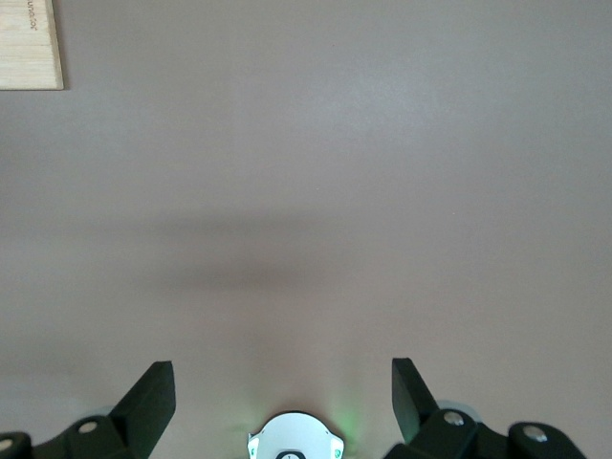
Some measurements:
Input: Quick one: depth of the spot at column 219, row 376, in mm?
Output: 707 mm
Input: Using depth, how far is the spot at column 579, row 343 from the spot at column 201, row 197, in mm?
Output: 727 mm
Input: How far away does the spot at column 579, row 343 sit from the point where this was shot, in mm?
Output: 667 mm
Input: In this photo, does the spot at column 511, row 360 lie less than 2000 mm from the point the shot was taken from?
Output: yes
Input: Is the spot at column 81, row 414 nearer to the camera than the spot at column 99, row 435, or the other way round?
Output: the spot at column 99, row 435
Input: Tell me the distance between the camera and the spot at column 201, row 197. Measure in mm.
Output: 631 mm
